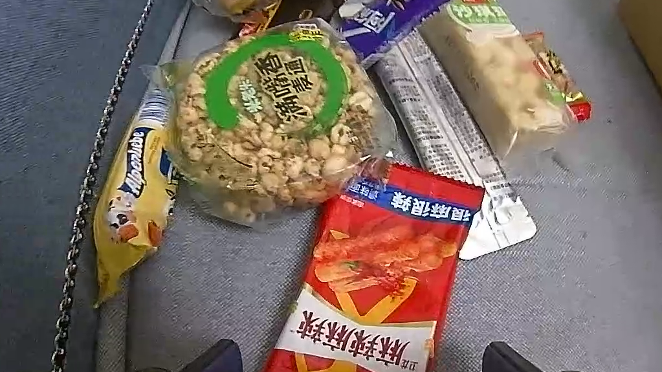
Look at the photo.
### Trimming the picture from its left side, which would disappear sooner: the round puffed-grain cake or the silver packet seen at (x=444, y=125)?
the round puffed-grain cake

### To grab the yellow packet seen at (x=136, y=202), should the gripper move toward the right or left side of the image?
left

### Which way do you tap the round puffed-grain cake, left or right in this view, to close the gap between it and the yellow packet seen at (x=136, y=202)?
left

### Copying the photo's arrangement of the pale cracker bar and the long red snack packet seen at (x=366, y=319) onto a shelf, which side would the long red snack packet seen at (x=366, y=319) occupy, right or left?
left

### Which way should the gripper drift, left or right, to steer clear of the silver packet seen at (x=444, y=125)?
left

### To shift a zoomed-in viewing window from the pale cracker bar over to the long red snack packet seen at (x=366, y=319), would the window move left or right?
left

